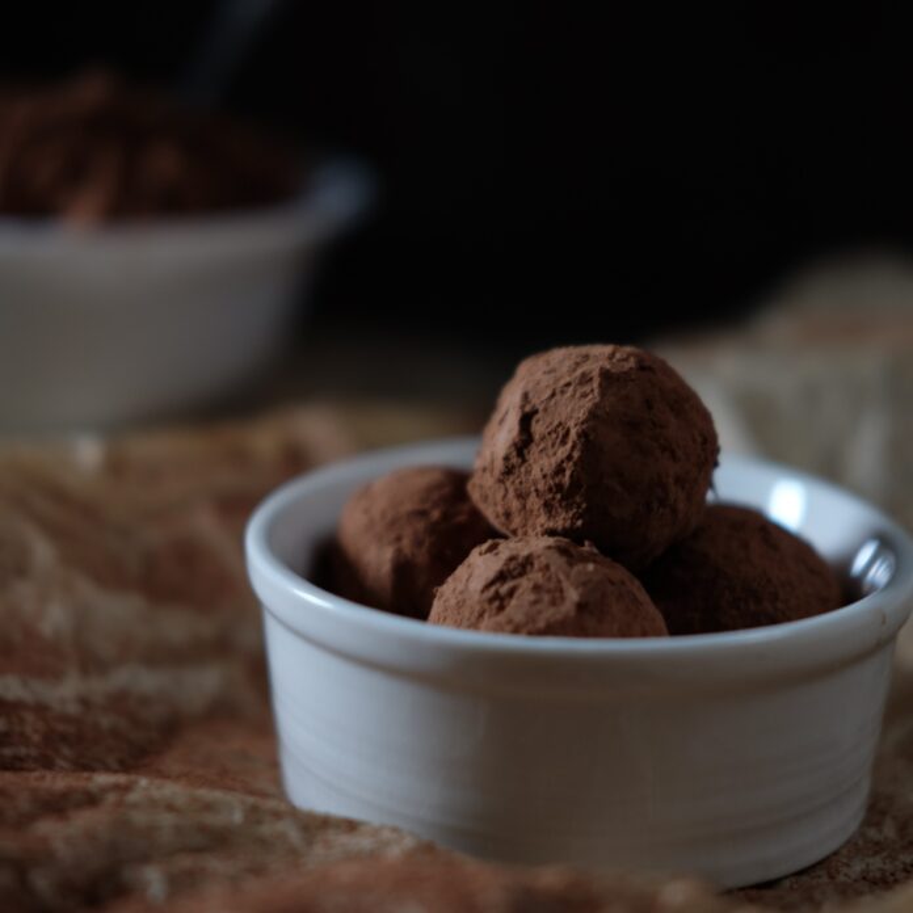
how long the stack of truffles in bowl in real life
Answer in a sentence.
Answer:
The span of the stack of truffles in bowl along its longest direction is 65 millimetres.
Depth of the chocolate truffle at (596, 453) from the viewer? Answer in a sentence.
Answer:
The camera sees the chocolate truffle at (596, 453) at a depth of 263 millimetres.
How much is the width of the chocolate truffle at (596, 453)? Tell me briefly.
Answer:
Edge to edge, the chocolate truffle at (596, 453) spans 30 millimetres.
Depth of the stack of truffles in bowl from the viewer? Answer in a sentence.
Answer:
Relative to the camera, the stack of truffles in bowl sits at a depth of 265 millimetres.
